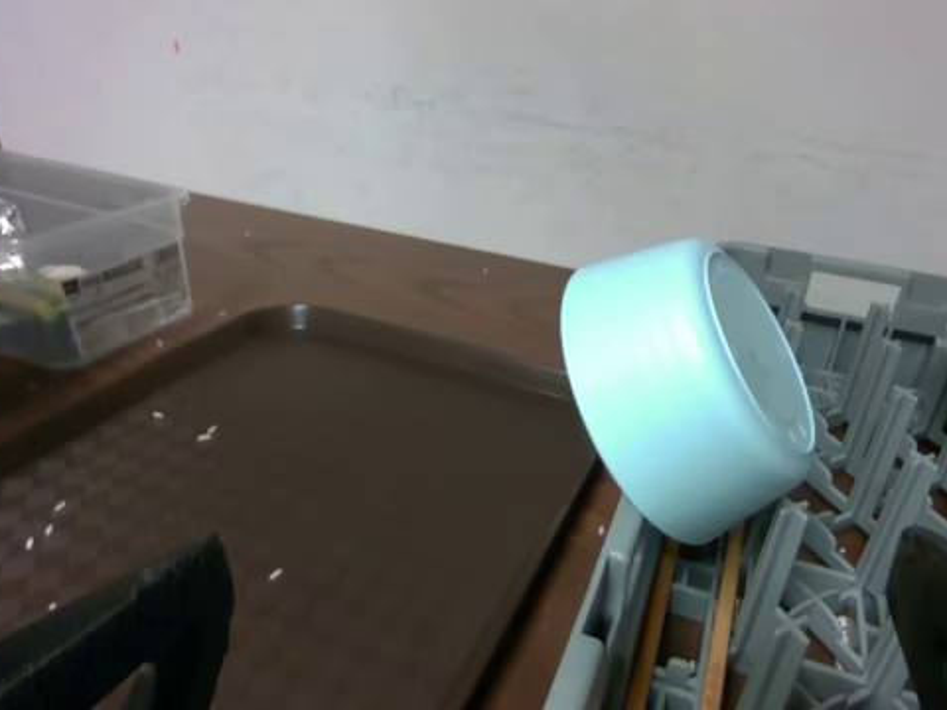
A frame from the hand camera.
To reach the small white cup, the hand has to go right.
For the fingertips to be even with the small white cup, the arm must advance 0.110 m.
